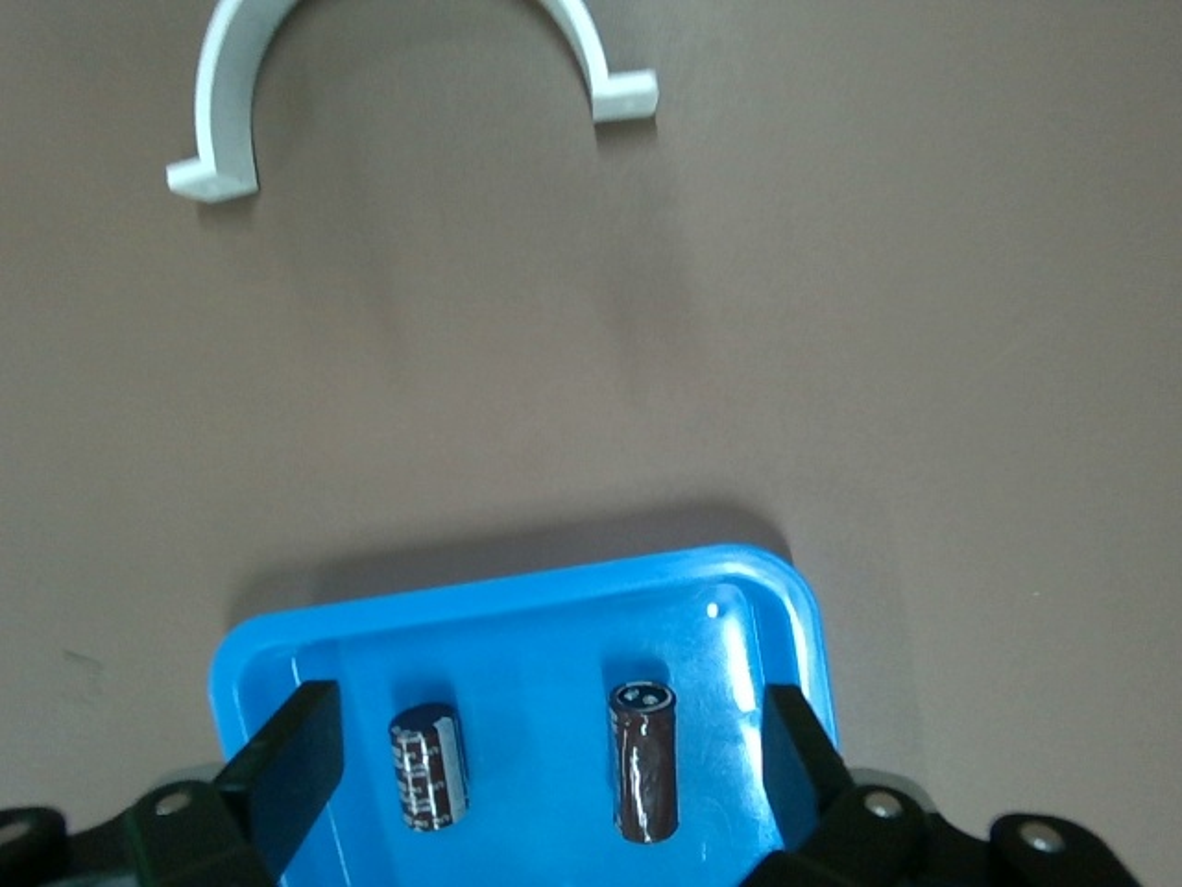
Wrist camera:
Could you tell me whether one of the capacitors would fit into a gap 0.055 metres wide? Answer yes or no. Yes.
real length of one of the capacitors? 0.054 metres.
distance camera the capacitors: 0.308 metres.
